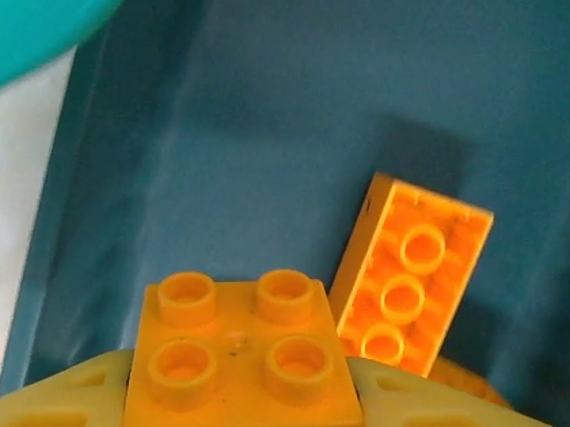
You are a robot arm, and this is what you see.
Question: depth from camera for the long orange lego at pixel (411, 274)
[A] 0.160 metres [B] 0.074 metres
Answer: A

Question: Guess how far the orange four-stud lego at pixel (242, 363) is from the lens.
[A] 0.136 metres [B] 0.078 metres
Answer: B

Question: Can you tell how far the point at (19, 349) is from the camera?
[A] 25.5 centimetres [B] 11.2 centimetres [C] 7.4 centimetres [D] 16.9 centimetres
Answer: B

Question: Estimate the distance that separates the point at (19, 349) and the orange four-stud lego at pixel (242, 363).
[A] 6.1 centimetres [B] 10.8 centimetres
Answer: A

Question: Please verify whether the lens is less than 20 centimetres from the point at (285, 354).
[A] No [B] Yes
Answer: B

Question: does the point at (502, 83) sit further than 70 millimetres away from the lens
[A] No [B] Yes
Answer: B

